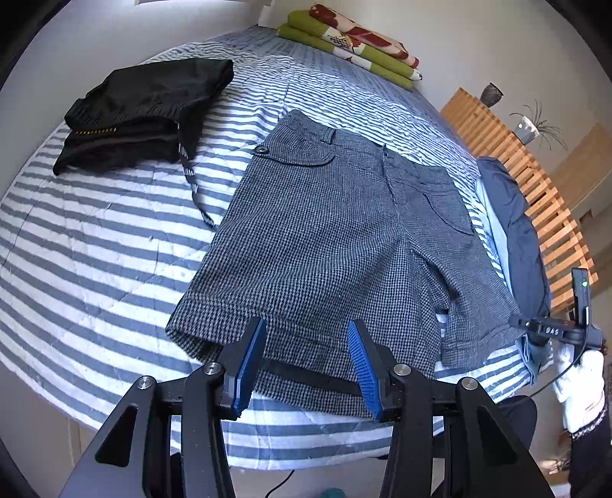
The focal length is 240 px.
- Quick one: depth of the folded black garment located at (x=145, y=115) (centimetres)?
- 18.8cm
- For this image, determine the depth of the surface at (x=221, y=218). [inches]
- 8.9in
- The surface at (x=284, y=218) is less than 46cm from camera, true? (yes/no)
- yes
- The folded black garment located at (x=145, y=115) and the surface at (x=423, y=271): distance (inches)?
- 15.6in
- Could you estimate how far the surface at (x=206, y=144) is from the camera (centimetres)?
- 26.8cm
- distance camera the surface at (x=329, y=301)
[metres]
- 0.199m
